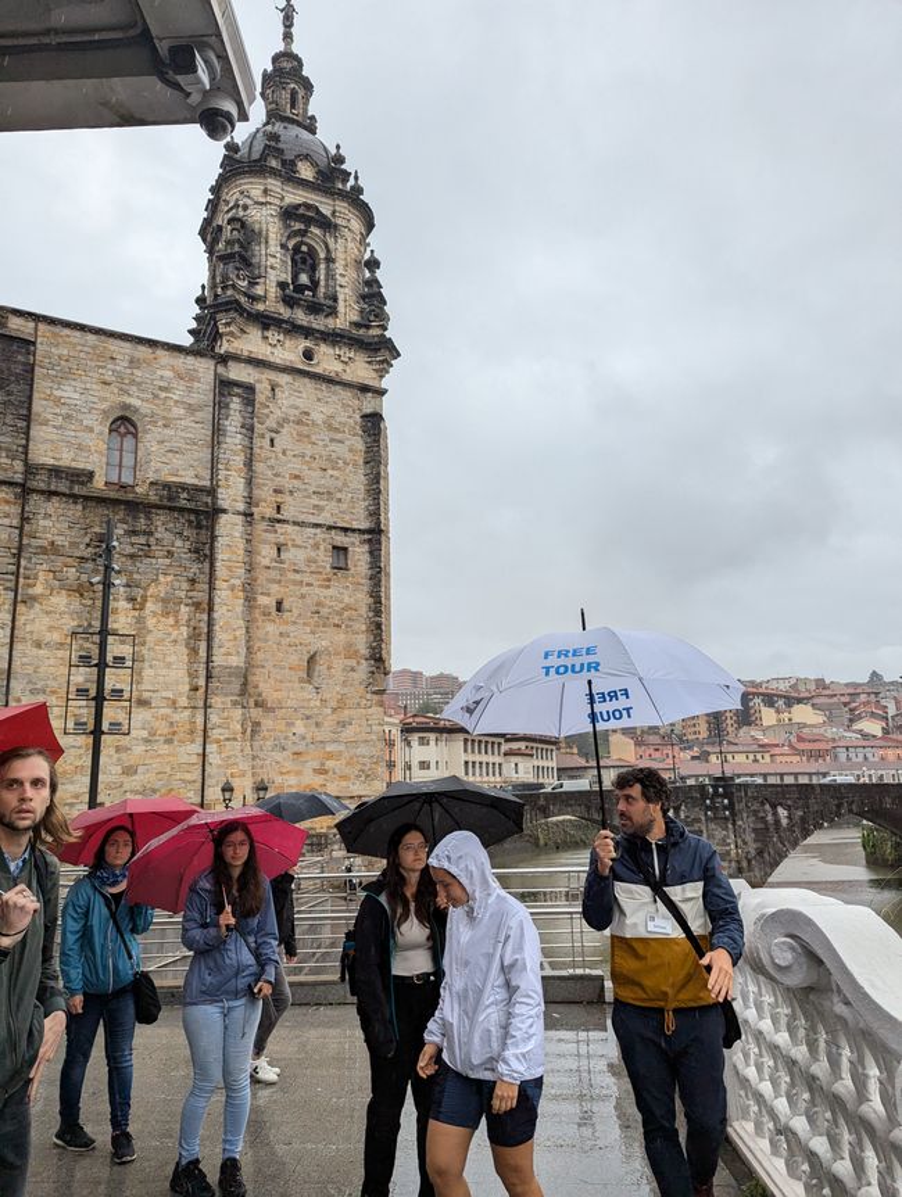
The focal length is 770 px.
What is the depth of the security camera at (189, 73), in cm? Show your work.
Edge pixels: (168, 70), (220, 70)
Real span ≈ 15.0 cm
Span in pixels = 220 − 168 = 52 px
Distance = focal length × real span ÷ span in pixels = 770 × 15.0 ÷ 52 = 222.1 cm
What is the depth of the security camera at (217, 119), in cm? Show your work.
Edge pixels: (217, 90), (217, 143)
Real span ≈ 16.5 cm
Span in pixels = 143 − 90 = 53 px
Distance = focal length × real span ÷ span in pixels = 770 × 16.5 ÷ 53 = 239.7 cm
